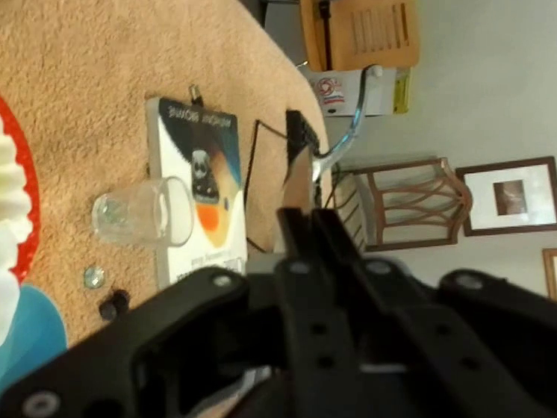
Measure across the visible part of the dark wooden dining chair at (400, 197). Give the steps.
True size: about 42.0 cm
Endpoints: (397, 164), (406, 248)
Apparent size = sqrt((406 - 397)^2 + (248 - 164)^2) = 84 px
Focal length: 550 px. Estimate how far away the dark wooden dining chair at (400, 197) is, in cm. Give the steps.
Distance = focal length * true size / apparent size = 550 * 42.0 / 84 = 275.0 cm
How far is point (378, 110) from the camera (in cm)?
274.5
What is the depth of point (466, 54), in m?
2.565
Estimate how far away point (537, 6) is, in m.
2.418
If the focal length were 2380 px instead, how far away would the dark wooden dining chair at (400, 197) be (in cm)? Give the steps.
Distance = focal length * true size / apparent size = 2380 * 42.0 / 84 = 1190.0 cm
